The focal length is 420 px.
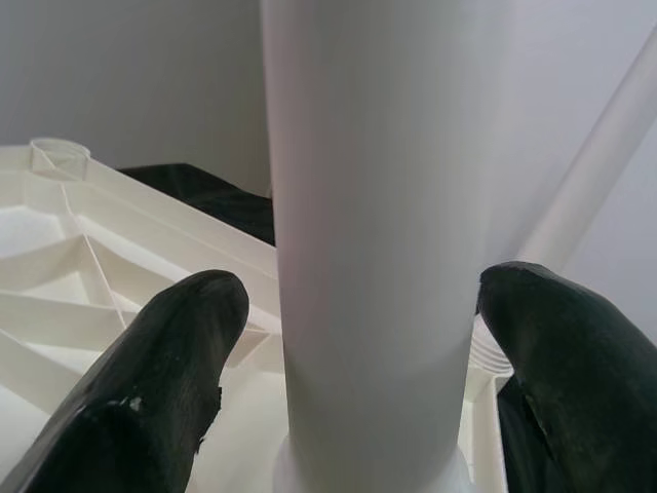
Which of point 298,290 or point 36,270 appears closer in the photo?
point 298,290

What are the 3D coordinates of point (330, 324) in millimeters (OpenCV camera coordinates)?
(0, 15, 75)

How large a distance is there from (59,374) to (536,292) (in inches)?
8.42

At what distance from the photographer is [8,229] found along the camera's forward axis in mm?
318

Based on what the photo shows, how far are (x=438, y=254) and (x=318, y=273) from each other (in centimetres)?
2.1

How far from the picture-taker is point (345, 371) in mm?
76

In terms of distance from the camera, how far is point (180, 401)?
0.211ft

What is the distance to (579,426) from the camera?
0.07m

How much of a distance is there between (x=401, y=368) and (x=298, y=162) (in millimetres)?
42

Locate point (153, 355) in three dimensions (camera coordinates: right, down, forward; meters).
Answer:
(-0.027, 0.018, 0.064)

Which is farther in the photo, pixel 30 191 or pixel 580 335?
pixel 30 191

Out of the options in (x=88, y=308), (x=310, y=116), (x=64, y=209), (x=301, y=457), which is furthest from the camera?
(x=64, y=209)

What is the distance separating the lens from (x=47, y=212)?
358mm

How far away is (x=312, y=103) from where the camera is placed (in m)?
0.06

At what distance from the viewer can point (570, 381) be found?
6.8 centimetres

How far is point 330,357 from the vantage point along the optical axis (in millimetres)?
77

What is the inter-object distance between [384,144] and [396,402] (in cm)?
4.8

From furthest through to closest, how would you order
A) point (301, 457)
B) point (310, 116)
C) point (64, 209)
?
point (64, 209) > point (301, 457) > point (310, 116)

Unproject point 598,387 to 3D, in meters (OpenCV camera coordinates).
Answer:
(0.042, 0.023, 0.064)

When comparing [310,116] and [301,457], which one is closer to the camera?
[310,116]

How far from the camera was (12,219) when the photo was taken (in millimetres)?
336

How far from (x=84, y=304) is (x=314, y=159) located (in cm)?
23.1
